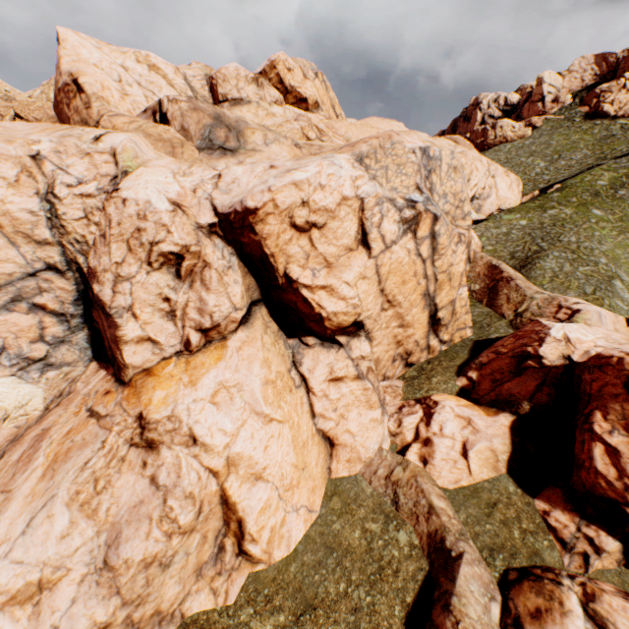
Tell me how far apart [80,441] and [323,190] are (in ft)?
53.9

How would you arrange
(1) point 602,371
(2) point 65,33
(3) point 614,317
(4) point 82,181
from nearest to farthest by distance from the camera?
(1) point 602,371 < (4) point 82,181 < (3) point 614,317 < (2) point 65,33

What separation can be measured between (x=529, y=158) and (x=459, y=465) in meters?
65.1

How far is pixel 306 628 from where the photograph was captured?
1166cm

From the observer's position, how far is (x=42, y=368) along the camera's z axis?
1917 centimetres

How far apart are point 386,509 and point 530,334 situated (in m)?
14.5

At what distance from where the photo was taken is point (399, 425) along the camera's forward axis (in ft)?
60.2

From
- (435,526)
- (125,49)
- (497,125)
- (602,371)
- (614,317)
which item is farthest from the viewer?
(497,125)

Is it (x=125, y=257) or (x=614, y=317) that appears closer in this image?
(x=125, y=257)

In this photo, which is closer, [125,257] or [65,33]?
[125,257]

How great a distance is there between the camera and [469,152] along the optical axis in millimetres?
35031

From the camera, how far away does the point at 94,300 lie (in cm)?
1770

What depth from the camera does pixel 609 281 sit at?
26.7 m

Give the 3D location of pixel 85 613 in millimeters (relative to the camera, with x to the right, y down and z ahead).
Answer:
(-7759, 10162, 10680)

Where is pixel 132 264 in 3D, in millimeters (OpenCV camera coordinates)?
(-9270, -2524, 15992)

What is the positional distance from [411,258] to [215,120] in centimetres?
1822

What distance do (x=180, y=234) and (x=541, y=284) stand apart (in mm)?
29393

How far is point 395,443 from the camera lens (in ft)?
60.5

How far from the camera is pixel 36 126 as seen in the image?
21.8m

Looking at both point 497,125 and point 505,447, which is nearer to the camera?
point 505,447

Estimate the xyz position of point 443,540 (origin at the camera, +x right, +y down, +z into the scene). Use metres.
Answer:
(5.51, 9.61, 13.41)

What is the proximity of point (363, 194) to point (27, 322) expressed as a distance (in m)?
21.3

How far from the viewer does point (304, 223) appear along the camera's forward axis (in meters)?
16.3
